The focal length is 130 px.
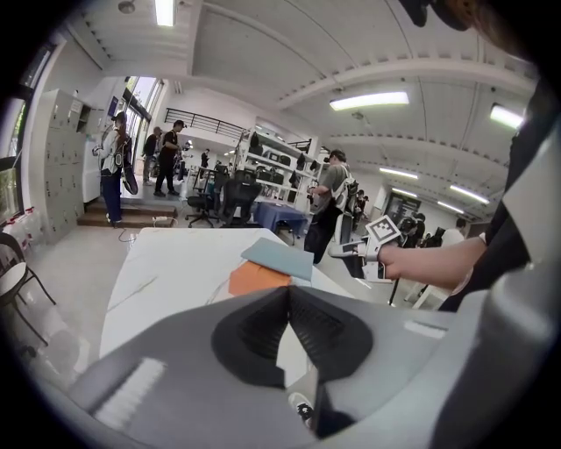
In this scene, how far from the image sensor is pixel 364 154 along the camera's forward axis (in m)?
3.741

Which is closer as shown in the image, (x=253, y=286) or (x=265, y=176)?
(x=253, y=286)

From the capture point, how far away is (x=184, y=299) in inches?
9.99

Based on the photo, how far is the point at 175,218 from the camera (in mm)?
2078

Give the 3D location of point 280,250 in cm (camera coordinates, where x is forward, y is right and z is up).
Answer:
(46.6, -0.8, -9.8)

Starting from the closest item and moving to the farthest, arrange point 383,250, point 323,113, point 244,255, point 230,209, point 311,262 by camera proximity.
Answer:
point 383,250 → point 244,255 → point 311,262 → point 230,209 → point 323,113

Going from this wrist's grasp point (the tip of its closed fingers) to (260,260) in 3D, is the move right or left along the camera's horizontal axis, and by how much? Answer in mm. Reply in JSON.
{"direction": "left", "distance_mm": 74}

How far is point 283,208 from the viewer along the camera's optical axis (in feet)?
7.522

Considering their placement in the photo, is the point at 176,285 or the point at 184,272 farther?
the point at 184,272

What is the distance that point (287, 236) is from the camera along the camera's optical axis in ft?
9.555

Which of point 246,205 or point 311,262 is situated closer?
point 311,262

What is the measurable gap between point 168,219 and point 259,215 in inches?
61.82

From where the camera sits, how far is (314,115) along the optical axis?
2609 mm

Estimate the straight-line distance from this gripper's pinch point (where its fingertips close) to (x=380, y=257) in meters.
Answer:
0.268

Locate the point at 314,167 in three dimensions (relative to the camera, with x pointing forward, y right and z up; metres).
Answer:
(3.129, 0.776, 1.383)

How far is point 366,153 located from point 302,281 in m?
4.766

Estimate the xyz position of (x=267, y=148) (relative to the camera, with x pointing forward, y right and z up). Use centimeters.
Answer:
(251.1, -31.9, 153.9)

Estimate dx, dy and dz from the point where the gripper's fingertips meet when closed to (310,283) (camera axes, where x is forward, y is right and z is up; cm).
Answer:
(34.6, 9.3, -17.1)

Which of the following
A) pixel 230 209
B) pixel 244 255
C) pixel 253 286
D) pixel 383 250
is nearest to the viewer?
pixel 383 250

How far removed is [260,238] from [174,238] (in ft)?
1.210

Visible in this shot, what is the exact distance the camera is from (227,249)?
0.526m

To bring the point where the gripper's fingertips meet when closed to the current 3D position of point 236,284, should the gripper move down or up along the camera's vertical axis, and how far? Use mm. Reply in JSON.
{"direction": "down", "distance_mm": 108}

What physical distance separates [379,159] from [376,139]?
1.362 metres

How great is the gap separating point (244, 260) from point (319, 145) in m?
4.160

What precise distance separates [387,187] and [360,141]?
268.6 cm

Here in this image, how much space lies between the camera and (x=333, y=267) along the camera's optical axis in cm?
209.2

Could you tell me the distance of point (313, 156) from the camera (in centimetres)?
357.9
